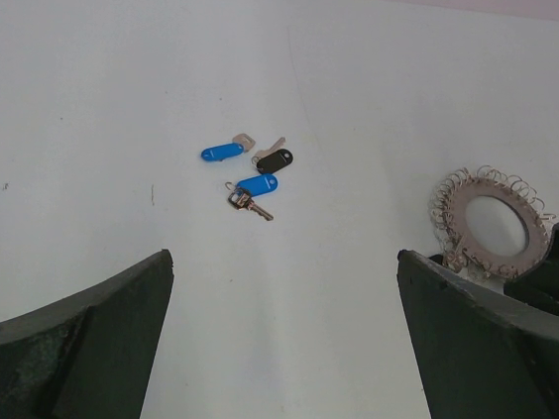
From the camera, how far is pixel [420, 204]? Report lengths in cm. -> 46.3
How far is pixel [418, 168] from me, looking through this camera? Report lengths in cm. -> 48.8
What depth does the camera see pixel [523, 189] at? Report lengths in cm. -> 50.4
